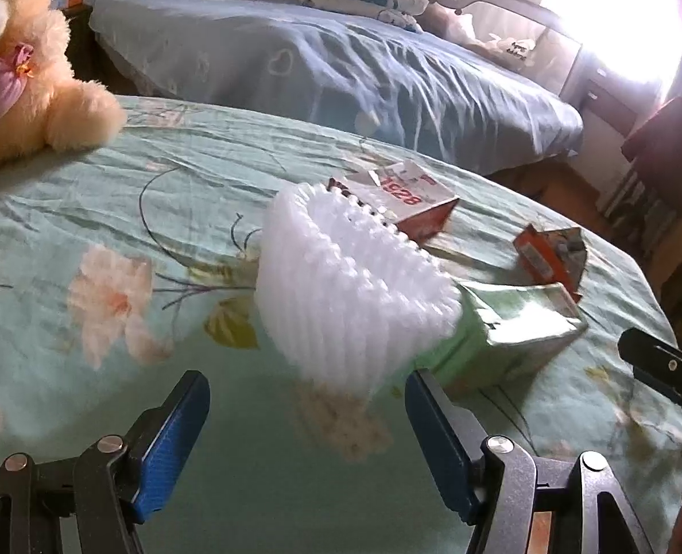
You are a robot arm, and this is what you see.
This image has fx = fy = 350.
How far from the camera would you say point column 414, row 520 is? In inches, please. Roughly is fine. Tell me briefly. Seen from the camera, point column 414, row 520 lies at a depth of 5 inches.
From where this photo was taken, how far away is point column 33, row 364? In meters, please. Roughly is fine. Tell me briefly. Relative to the camera, point column 33, row 364 sits at a depth of 0.11 meters.
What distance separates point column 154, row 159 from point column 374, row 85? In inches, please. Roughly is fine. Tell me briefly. The estimated distance from point column 374, row 85 to point column 154, row 159 is 12 inches.
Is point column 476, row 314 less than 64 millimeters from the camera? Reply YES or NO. NO.
